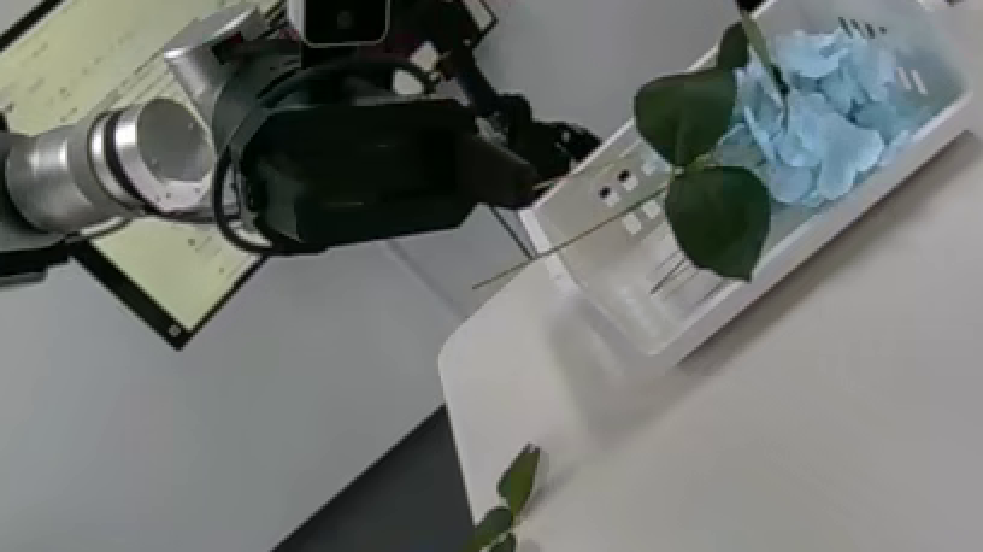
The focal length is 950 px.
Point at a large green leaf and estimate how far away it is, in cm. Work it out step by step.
Location: (683, 121)
Edge pixels: (637, 118), (731, 118)
Span in pixels = 731 - 637 = 94 px
Physical span ≈ 7.7 cm
Distance = focal length * physical span / span in pixels = 950 * 7.7 / 94 = 77.8 cm
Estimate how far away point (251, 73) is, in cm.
51.0
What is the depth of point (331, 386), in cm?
271.0
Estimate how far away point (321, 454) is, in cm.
280.7
